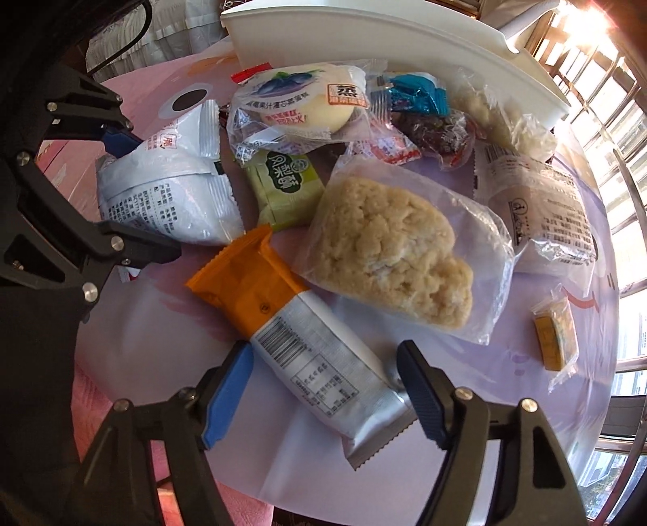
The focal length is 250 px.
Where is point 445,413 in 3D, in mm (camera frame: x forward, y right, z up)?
(65, 40, -44)

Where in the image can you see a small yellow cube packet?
(556, 336)

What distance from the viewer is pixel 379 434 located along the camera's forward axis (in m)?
0.096

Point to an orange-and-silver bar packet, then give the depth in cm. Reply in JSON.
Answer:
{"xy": [299, 340], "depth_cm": 10.4}

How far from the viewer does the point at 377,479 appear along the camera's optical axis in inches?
3.92

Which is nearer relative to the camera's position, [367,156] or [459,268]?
[459,268]

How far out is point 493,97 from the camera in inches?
4.03

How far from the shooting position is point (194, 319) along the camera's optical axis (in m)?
0.124

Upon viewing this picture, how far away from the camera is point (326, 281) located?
10.8 cm

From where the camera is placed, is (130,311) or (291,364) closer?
(291,364)

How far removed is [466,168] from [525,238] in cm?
7.4

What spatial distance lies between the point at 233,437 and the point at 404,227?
0.135m

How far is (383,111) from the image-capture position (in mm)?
123

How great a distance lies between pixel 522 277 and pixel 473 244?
0.074 metres

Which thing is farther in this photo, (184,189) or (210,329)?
(210,329)

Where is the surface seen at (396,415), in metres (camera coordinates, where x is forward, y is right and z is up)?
(0.097, 0.033, -0.062)

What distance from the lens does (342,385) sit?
0.326 feet

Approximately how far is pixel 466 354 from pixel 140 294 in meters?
0.201

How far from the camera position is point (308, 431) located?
0.108m
